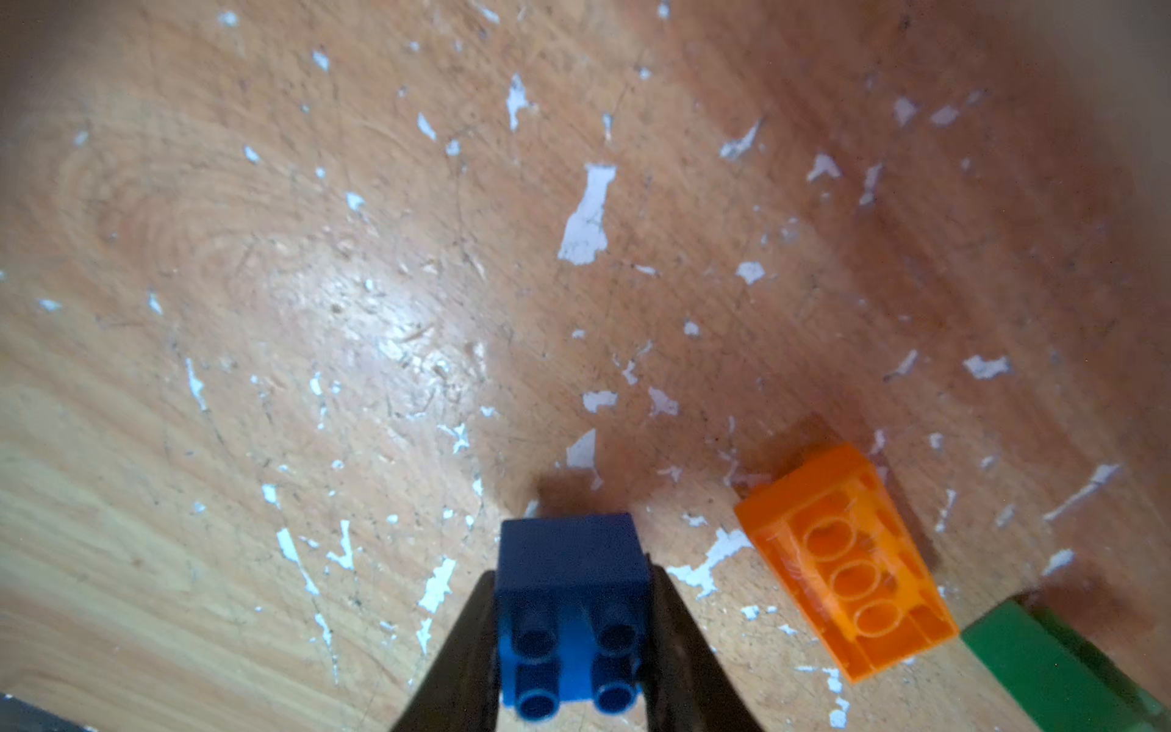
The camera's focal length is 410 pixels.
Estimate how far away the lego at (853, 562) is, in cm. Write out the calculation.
Actual span ≈ 3.2 cm
Edges: (792, 595), (908, 533)
Span in pixels = sqrt((908 - 792)^2 + (595 - 533)^2) = 132 px
Distance from the camera = focal length * actual span / span in pixels = 410 * 3.2 / 132 = 9.9 cm
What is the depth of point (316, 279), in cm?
9.1
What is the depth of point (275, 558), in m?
0.12
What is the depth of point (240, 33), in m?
0.08
